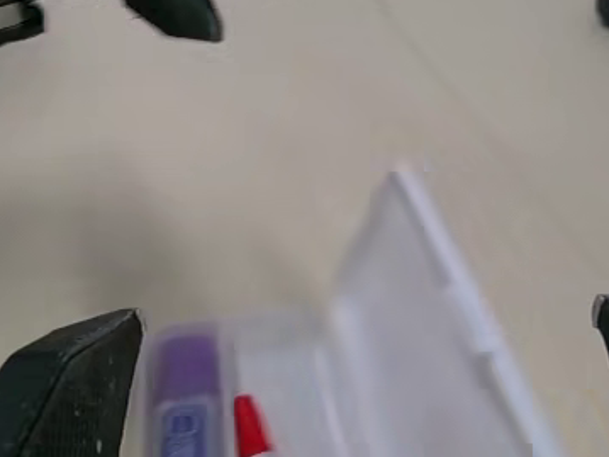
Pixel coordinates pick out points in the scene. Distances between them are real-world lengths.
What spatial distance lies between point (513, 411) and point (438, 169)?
0.280 m

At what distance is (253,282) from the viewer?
358 millimetres

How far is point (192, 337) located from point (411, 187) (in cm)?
13.0

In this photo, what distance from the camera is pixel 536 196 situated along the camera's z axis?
0.420m

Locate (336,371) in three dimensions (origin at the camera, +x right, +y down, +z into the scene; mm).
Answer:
(14, 65, 301)

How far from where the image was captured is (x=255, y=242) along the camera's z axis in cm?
38.2

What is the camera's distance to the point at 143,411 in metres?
0.291

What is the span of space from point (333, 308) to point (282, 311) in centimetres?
2.6

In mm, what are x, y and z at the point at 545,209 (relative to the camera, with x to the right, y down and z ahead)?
(147, -11, 409)

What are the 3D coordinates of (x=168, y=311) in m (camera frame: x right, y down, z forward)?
(-0.070, 0.043, 0.343)

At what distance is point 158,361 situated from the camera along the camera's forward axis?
30.3 cm

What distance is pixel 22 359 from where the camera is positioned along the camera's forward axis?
0.248 ft

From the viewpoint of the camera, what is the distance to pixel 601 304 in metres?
0.099

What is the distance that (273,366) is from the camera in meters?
0.308

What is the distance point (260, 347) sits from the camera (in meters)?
0.318
